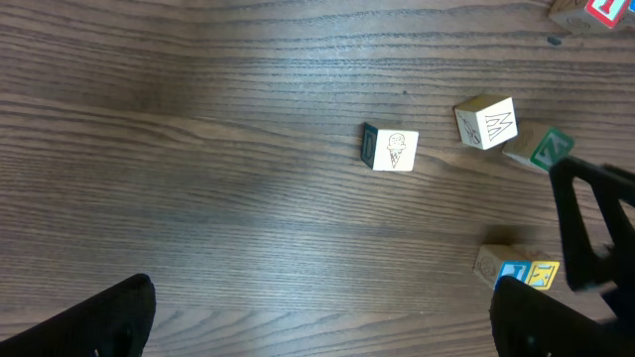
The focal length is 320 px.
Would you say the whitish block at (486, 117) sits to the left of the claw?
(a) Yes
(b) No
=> (b) No
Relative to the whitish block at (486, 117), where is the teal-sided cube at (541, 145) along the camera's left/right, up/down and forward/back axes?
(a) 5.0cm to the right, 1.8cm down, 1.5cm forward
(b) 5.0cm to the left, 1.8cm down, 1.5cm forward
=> (a) 5.0cm to the right, 1.8cm down, 1.5cm forward
